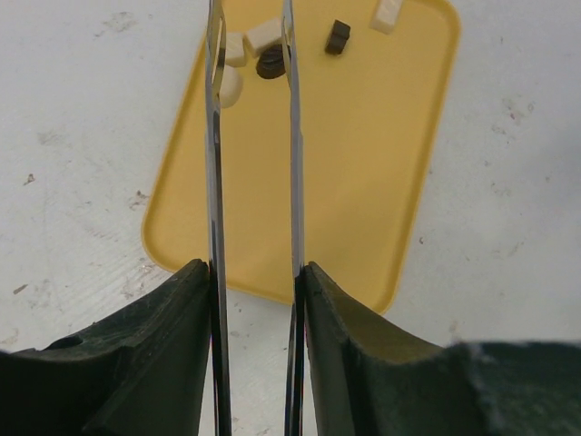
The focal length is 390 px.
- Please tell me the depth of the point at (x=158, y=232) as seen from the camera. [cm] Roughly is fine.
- 33 cm
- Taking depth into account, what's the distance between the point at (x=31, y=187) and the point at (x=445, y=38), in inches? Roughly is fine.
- 15 in
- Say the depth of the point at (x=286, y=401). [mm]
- 324 mm
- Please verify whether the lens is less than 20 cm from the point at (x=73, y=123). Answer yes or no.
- No
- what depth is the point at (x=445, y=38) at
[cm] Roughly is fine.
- 37 cm
